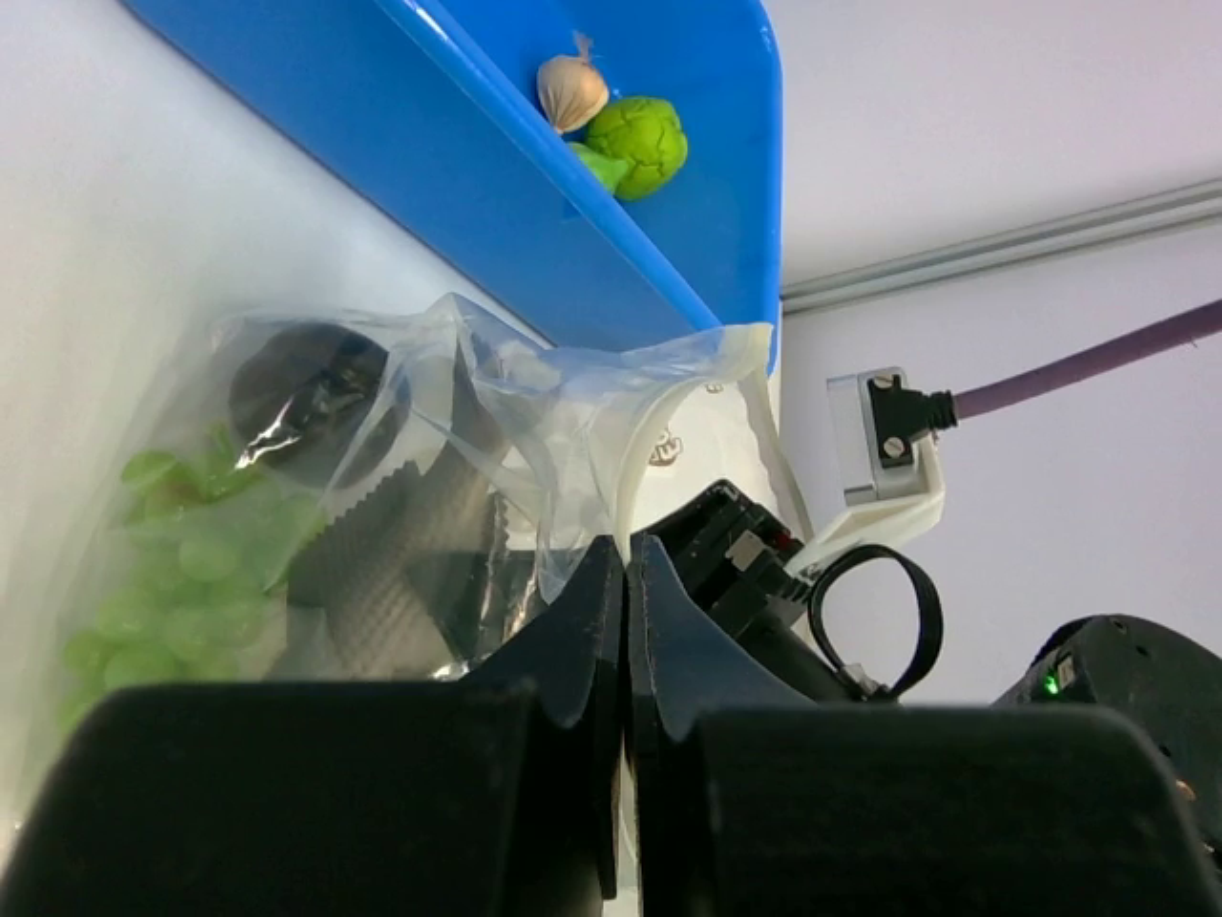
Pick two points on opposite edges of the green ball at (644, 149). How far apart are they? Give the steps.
True span ~ 6.4 cm
Edge pixels: (615, 101), (664, 183)
Apparent span = sqrt((664 - 615)**2 + (183 - 101)**2) = 96 px
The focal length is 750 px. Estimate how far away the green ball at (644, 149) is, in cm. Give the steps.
Distance from the camera = focal length * true span / apparent span = 750 * 6.4 / 96 = 50.0 cm
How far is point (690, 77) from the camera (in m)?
0.57
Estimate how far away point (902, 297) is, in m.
0.85
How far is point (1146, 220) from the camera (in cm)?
72.2
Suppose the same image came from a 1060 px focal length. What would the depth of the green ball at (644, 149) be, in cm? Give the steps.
Distance from the camera = focal length * true span / apparent span = 1060 * 6.4 / 96 = 70.7 cm
